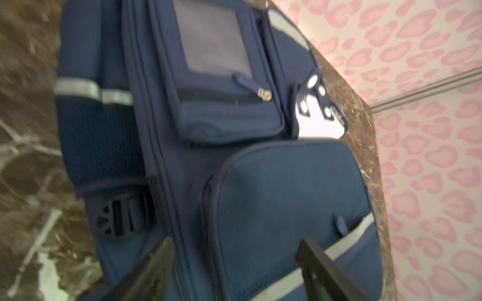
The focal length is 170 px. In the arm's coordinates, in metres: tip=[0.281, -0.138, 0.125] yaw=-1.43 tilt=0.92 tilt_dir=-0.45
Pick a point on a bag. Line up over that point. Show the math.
Bag: at (248, 169)
Going straight down, the gripper lands at: (213, 240)
Offset right in the picture ≈ 0.027 m
Offset up in the picture ≈ 0.045 m
Picture right, in the arm's axes = (cos(yaw), sin(yaw)) = (cos(-1.43), sin(-1.43)) = (0.140, -0.990)
Picture up, in the arm's axes = (-sin(yaw), cos(yaw)) = (0.990, 0.140)
Move = offset right * picture right + offset up * picture up = 0.027 * (0.140, -0.990) + 0.045 * (0.990, 0.140) = (0.048, -0.020) m
Target = tip + move = (0.281, -0.138) + (0.048, -0.020) = (0.329, -0.158) m
Length of the move = sqrt(0.048^2 + (-0.020)^2) = 0.052 m
Lined up before moving (within 0.02 m)? 0.052 >= 0.02, so no
